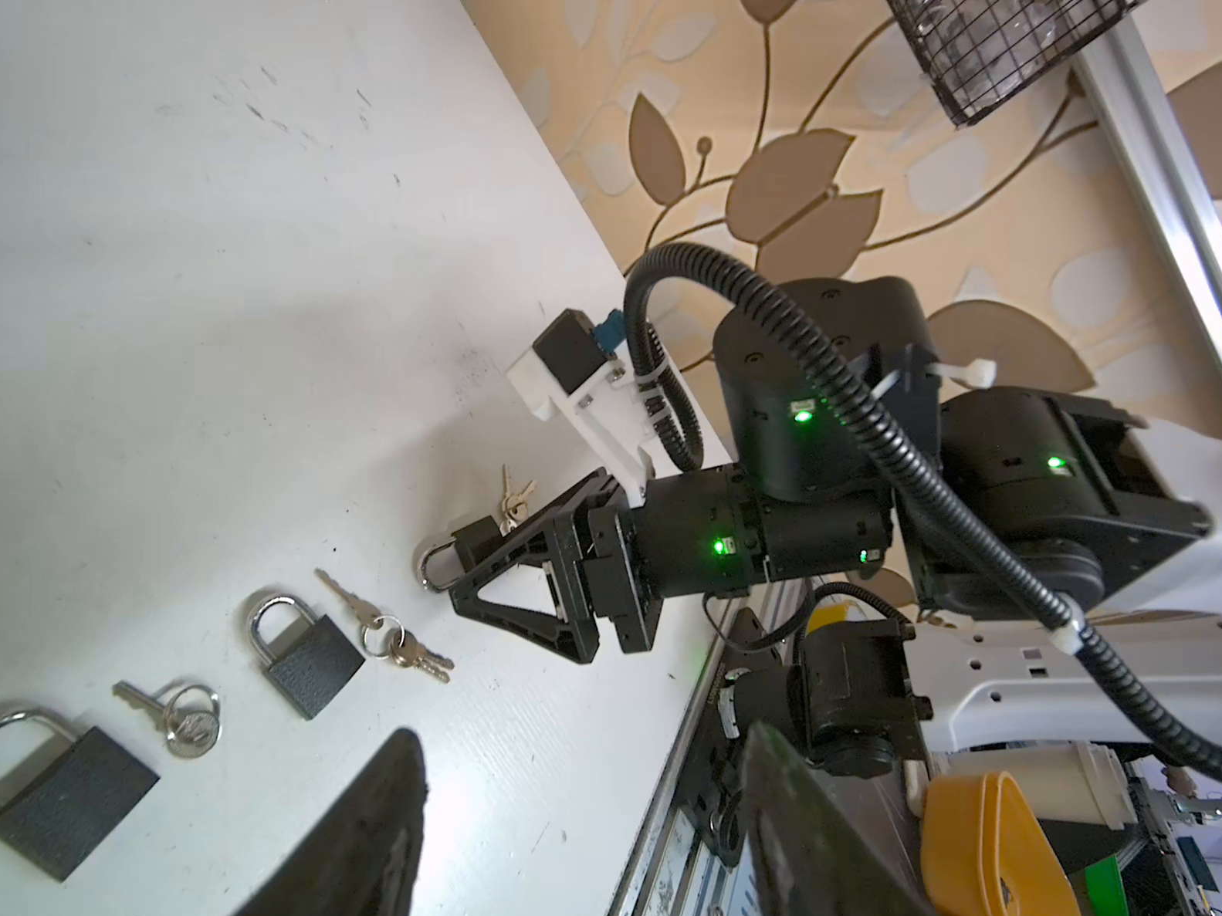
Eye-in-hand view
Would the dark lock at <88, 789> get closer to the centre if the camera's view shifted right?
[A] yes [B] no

[B]

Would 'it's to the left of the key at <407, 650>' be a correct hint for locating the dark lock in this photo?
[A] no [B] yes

[B]

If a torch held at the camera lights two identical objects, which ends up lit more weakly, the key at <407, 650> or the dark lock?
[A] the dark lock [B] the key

[B]

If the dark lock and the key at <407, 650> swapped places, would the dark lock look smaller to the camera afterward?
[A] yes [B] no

[A]

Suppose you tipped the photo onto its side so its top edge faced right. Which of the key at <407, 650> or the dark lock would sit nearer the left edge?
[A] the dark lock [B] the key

[A]

